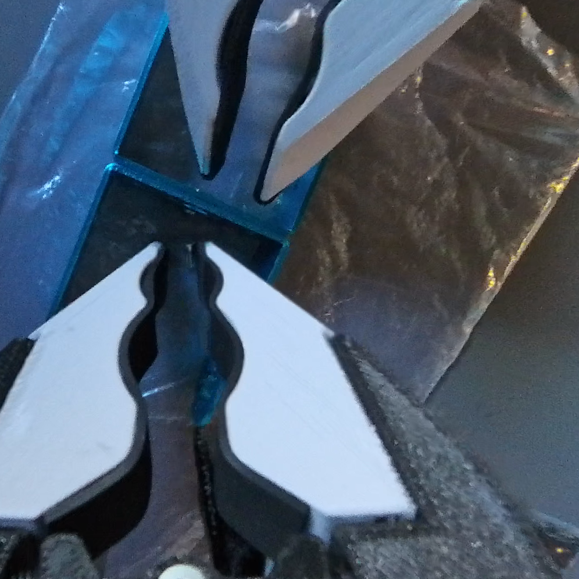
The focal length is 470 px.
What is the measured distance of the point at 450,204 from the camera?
181 millimetres

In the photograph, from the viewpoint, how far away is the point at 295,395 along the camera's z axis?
0.273 feet

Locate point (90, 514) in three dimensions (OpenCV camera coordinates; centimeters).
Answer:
(-2.9, 3.2, 6.2)

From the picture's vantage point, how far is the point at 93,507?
62mm

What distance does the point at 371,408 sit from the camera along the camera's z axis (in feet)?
0.273

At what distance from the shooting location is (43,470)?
62mm

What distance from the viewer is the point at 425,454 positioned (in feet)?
0.253

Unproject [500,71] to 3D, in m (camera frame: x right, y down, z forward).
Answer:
(0.068, -0.074, 0.180)

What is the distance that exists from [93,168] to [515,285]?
6.16 inches

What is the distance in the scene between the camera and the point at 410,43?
0.098 m

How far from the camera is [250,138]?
0.506 feet

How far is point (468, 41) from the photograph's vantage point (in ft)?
0.572

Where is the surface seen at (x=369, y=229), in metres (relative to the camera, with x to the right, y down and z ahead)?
(0.025, -0.021, 0.173)
